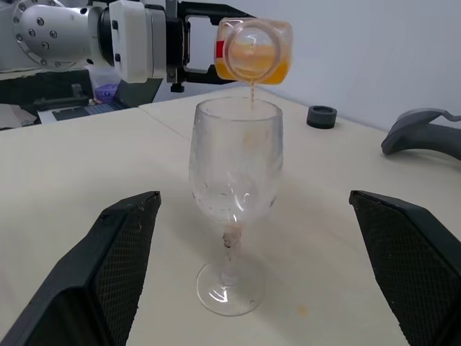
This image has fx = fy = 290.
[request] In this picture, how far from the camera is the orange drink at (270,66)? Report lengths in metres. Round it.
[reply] about 0.21m
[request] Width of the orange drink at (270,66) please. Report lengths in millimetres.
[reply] about 57mm
